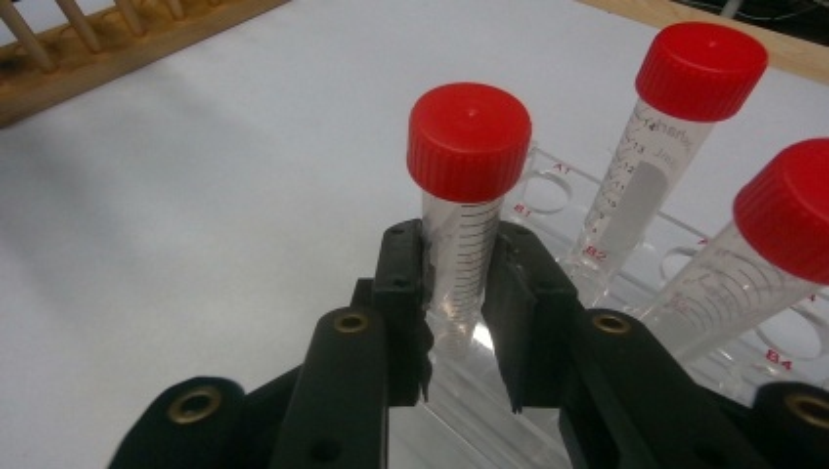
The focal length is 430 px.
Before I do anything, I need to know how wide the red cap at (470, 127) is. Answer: Approximately 0.6 inches.
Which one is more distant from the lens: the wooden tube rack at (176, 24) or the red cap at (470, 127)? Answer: The wooden tube rack.
